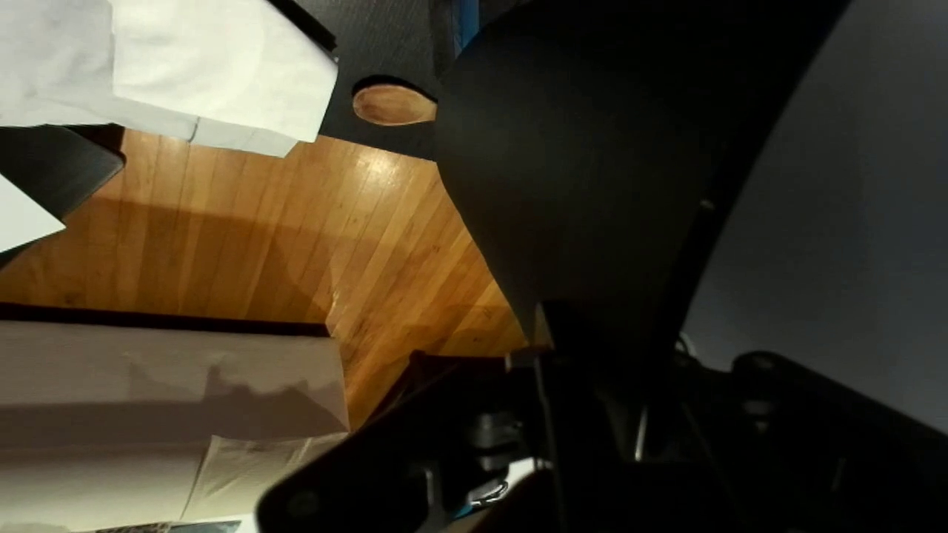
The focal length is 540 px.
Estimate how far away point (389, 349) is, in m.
2.215
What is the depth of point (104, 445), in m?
1.305
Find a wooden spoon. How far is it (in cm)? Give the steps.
Position in the image: (392, 105)
Opposite edges: (395, 84), (395, 125)
Size in pixels = 125 − 84 = 41 px
Actual size ≈ 4.2 cm
Distance = focal length × actual size ÷ size in pixels = 540 × 4.2 ÷ 41 = 55.3 cm
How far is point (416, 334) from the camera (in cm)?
219.1
